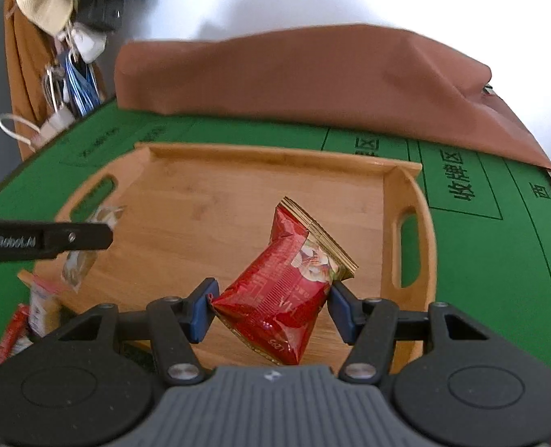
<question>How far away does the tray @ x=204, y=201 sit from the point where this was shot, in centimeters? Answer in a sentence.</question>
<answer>The range from the camera to the tray @ x=204, y=201 is 31.7 centimeters.</answer>
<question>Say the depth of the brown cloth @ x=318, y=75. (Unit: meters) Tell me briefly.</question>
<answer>The brown cloth @ x=318, y=75 sits 0.449 meters from the camera.</answer>
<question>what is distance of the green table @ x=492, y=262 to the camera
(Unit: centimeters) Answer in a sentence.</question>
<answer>Measured from the camera, the green table @ x=492, y=262 is 23.6 centimeters away.</answer>
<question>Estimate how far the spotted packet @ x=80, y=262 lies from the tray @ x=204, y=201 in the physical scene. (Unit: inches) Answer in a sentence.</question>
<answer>distance from the tray @ x=204, y=201 to the spotted packet @ x=80, y=262 is roughly 6.3 inches</answer>
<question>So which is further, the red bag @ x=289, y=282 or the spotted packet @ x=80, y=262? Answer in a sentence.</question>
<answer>Of the red bag @ x=289, y=282 and the spotted packet @ x=80, y=262, the one farther from the camera is the spotted packet.</answer>
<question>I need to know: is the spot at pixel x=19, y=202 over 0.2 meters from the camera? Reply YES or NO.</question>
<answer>YES</answer>
